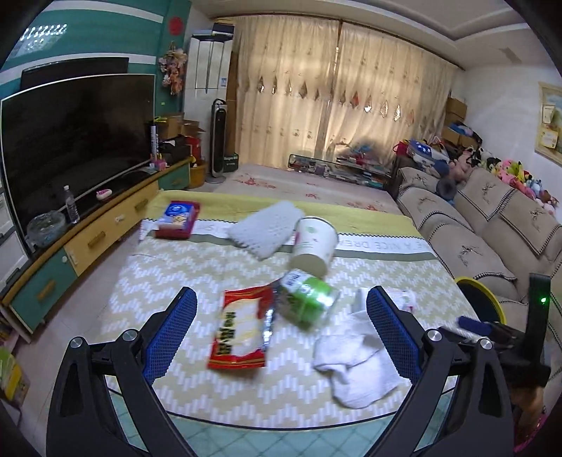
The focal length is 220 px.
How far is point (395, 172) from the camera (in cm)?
231.0
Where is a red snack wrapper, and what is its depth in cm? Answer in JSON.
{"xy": [242, 327], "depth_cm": 22.5}
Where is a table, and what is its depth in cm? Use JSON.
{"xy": [183, 267], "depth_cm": 31.3}
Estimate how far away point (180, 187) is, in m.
1.973
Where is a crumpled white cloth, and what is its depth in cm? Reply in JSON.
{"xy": [355, 362], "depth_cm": 21.7}
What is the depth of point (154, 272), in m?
0.293
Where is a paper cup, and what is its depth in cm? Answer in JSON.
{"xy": [314, 244], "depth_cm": 31.4}
